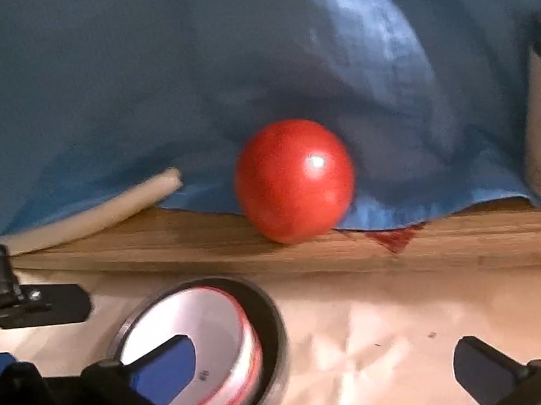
Width across the red tomato at (293, 176), please. 6.7 cm
How much distance lies between the red tomato at (293, 176) and the wooden board at (504, 233), point to point? 12.4 cm
How far does the camera sit from the red tomato at (293, 176)? 21.2 cm
